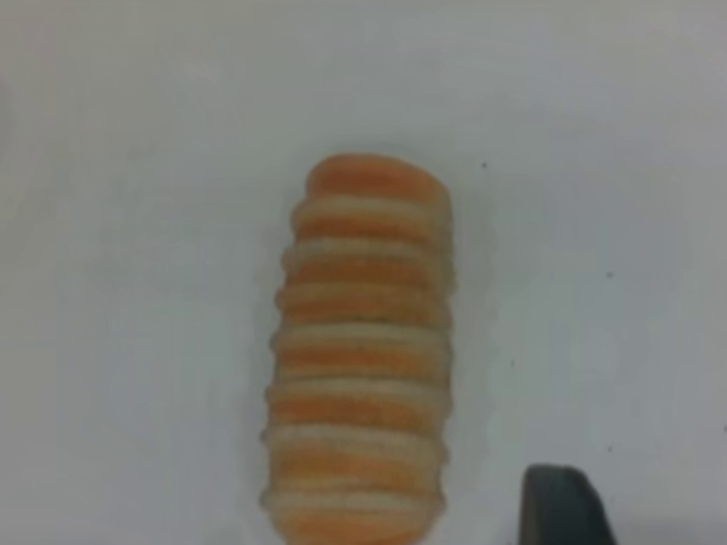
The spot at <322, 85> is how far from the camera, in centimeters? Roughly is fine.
around 39 cm
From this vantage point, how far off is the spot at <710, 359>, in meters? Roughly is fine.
around 0.34 m
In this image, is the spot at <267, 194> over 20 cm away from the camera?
yes
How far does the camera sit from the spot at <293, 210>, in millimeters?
around 374 mm
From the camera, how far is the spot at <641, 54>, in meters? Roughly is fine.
around 0.39 m
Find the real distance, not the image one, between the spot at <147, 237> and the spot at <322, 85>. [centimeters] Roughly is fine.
around 10 cm
